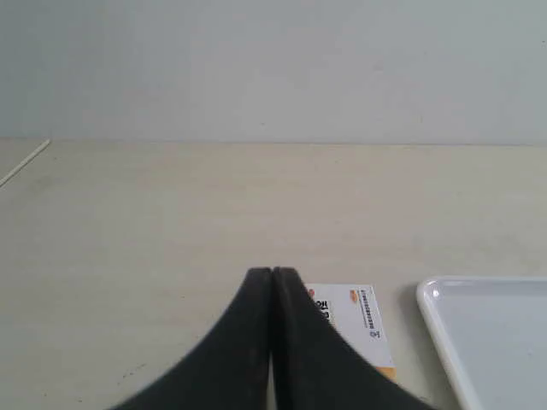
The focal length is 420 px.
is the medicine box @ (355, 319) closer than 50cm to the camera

Yes.

